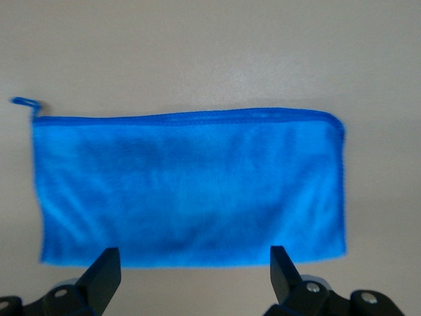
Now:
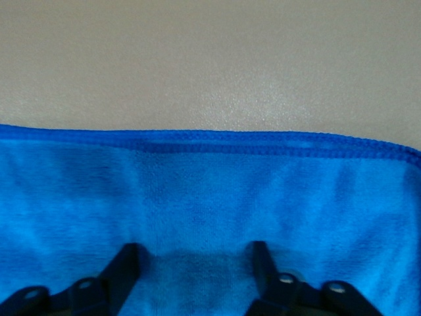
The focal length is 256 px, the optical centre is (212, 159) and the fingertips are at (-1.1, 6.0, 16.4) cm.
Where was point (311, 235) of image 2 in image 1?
[271, 170]
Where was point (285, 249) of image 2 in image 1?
[256, 180]
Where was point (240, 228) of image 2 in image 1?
[228, 169]
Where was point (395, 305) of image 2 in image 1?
[324, 210]
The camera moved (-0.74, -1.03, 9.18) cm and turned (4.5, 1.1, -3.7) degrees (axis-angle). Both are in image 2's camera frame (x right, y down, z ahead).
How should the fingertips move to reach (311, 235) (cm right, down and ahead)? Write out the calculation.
In image 1: (271, 170)
Lens distortion: small
With the camera's turn undone = (271, 170) rotated by (-4.5, -1.1, 3.7) degrees = (265, 194)
Disparity in x = 265 − 311 = -46 px
Pixels from centre = 265 − 212 = 53 px
Depth = (focal length × move right − pixels from centre × move ahead) / disparity = (256 × (-0.74) − 53 × 9.18) / (-46) = (-189.44 − 486.54) / (-46) = -675.98 / (-46) = 14.7 cm
Right of the camera = (x − centre x) × depth / focal length = (311 − 212) × 14.7 / 256 = 5.7 cm
Down from the camera = (y − centre y) × depth / focal length = (235 − 159) × 14.7 / 256 = 4.4 cm
Offset = (right, down, depth) − fingertips = (5.7, 4.4, 14.7) − (-1.1, 6.0, 16.4) = (6.8, -1.6, -1.7) cm
If I closed now, would that point be between the fingertips? no
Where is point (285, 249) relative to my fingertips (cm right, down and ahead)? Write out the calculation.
In image 1: (256, 180)
Lens distortion: small
With the camera's turn undone = (256, 180) rotated by (-4.5, -1.1, 3.7) degrees = (249, 203)
Disparity in y = 203 − 249 = -46 px
Pixels from centre = 203 − 159 = 44 px
Depth = (focal length × move down − pixels from centre × move ahead) / disparity = (256 × (-1.03) − 44 × 9.18) / (-46) = (-263.68 − 403.92) / (-46) = -667.6 / (-46) = 14.5 cm
Right of the camera = (x − centre x) × depth / focal length = (285 − 212) × 14.5 / 256 = 4.1 cm
Down from the camera = (y − centre y) × depth / focal length = (249 − 159) × 14.5 / 256 = 5.1 cm
Offset = (right, down, depth) − fingertips = (4.1, 5.1, 14.5) − (-1.1, 6.0, 16.4) = (5.2, -0.9, -1.9) cm
If I closed now, would that point be between the fingertips? no
